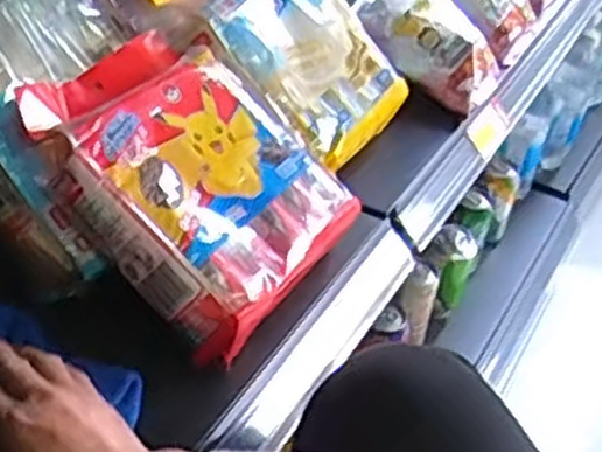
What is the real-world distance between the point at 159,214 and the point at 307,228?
0.426 feet

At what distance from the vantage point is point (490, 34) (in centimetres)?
106.1

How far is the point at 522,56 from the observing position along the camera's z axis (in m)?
1.096

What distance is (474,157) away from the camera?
37.72 inches

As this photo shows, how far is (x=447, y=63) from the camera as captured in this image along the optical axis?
96.6cm

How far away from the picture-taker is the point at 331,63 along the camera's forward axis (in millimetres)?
831

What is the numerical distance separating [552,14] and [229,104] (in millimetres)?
652

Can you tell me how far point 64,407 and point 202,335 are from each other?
0.407ft

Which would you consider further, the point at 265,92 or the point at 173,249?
the point at 265,92

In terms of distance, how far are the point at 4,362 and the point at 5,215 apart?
0.127m

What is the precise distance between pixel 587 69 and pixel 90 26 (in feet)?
3.198

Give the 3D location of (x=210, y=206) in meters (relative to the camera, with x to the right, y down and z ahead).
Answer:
(-0.064, -0.014, 0.652)

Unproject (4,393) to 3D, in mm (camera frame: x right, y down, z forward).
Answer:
(-183, 103, 563)

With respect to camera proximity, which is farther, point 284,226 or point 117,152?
point 284,226

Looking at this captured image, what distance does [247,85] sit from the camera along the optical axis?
2.472ft

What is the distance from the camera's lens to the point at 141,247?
61.3 cm

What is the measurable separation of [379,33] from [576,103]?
650 millimetres

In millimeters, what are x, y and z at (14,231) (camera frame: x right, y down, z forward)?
(-207, 4, 663)

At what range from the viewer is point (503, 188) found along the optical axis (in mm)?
1302

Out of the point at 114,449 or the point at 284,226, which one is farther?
the point at 284,226

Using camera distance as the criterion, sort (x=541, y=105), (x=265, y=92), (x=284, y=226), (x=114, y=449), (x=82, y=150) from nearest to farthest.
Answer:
(x=114, y=449) < (x=82, y=150) < (x=284, y=226) < (x=265, y=92) < (x=541, y=105)

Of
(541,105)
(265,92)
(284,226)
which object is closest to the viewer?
(284,226)

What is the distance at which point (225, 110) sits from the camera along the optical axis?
0.707 m
